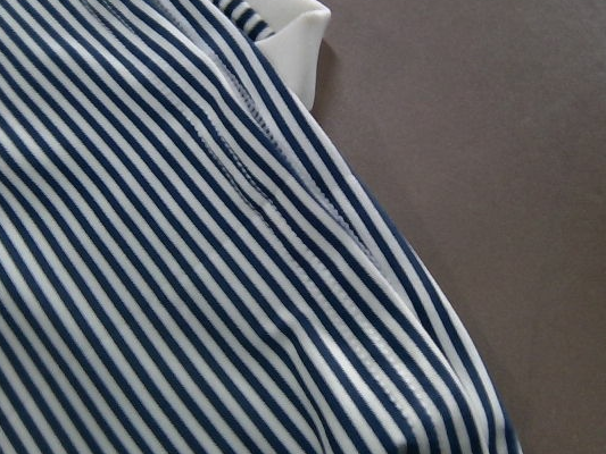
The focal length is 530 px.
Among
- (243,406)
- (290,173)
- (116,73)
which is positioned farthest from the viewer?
(116,73)

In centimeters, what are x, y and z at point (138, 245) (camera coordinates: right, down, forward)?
(-5.5, 0.6, 17.6)

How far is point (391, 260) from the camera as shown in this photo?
0.164m

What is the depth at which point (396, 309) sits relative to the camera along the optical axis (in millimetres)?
157

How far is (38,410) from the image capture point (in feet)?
0.532

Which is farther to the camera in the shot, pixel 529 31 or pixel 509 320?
pixel 529 31

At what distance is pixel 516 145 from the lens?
0.183 metres

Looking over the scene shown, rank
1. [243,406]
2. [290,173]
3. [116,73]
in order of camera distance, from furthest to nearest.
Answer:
1. [116,73]
2. [290,173]
3. [243,406]

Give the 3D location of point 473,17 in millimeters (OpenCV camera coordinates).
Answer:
(65, -80, 201)

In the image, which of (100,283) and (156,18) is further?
(156,18)

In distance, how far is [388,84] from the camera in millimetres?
196

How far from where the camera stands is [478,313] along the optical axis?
16.6cm

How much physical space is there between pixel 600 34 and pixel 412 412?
154 mm

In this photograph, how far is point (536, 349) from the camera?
16.1cm

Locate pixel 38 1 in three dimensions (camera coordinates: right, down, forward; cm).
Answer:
(-10.8, -9.2, 21.5)

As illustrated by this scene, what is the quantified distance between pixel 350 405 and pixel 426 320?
3.5 centimetres

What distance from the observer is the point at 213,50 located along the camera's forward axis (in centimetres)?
19.4

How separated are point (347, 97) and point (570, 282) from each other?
99 mm

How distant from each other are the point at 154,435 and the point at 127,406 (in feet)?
0.039

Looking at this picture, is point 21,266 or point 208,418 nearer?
point 208,418

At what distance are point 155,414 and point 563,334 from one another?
12.7 cm

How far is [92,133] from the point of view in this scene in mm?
191

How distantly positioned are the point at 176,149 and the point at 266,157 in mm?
33
